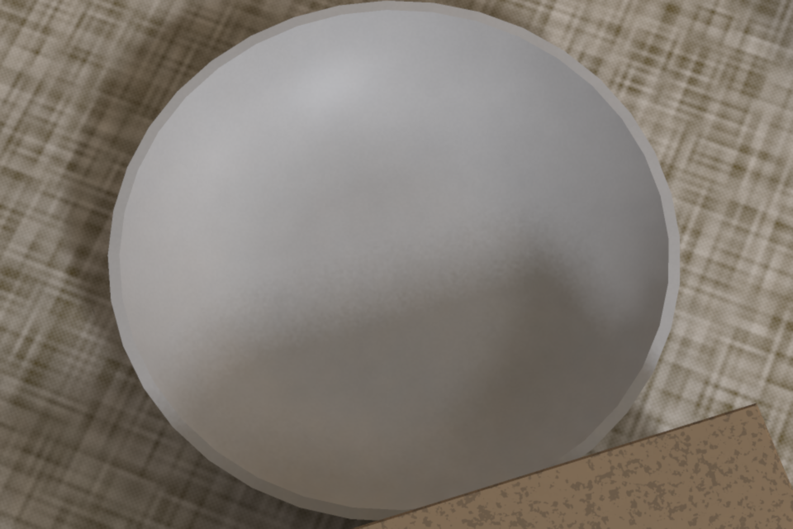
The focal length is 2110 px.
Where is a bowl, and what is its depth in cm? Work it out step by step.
Location: (393, 258)
Endpoints: (120, 335), (661, 167)
Span in the image = √((661 - 120)² + (335 - 167)²) = 566 px
Real span ≈ 15.0 cm
Depth = focal length × real span / span in the image = 2110 × 15.0 / 566 = 55.9 cm
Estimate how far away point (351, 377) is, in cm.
56.7
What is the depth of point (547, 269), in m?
0.579
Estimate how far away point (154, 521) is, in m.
0.555
